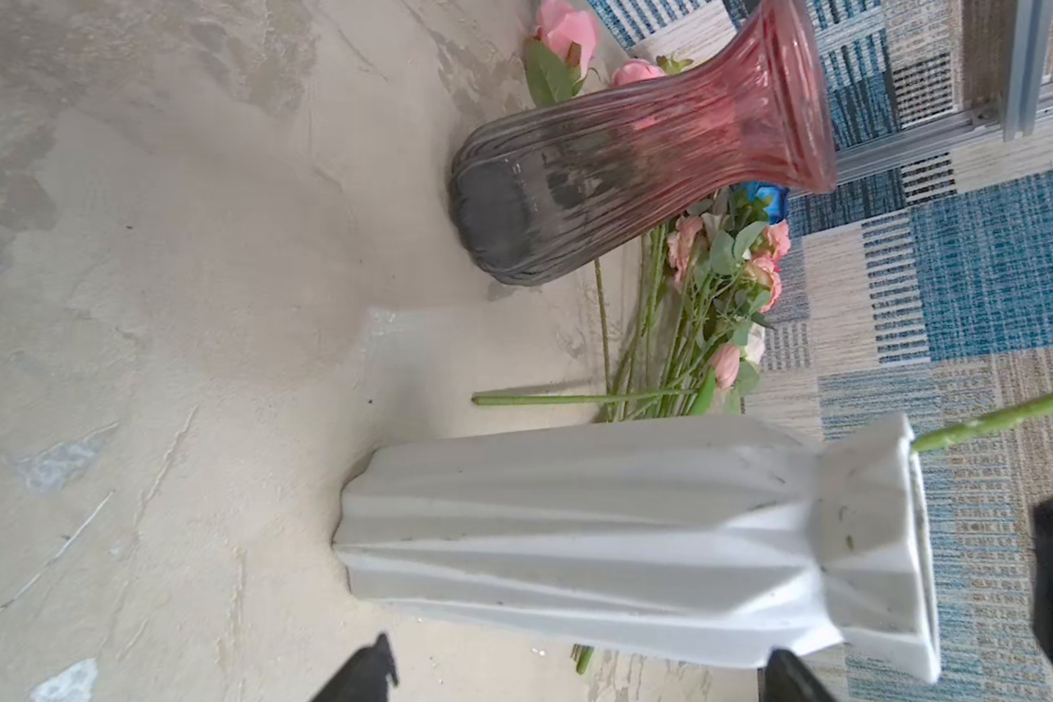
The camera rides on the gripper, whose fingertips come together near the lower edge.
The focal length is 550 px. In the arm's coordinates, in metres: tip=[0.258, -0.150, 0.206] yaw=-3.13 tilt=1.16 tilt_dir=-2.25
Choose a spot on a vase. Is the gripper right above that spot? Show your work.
Vase: pixel (589, 539)
Where the gripper would land: (125, 626)
Offset right in the picture ≈ 0.073 m
Offset up in the picture ≈ 0.026 m
Picture right, in the arm's axes = (cos(yaw), sin(yaw)) = (cos(-3.13), sin(-3.13)) = (-1.000, -0.012)
Picture up, in the arm's axes = (-sin(yaw), cos(yaw)) = (0.012, -1.000)
Move = offset right * picture right + offset up * picture up = 0.073 * (-1.000, -0.012) + 0.026 * (0.012, -1.000) = (-0.073, -0.027) m
Goal = tip + move = (0.258, -0.150) + (-0.073, -0.027) = (0.185, -0.177) m
Length of the move = sqrt((-0.073)^2 + (-0.027)^2) = 0.078 m
Lined up (within 0.02 m)? 0.078 >= 0.02, so no
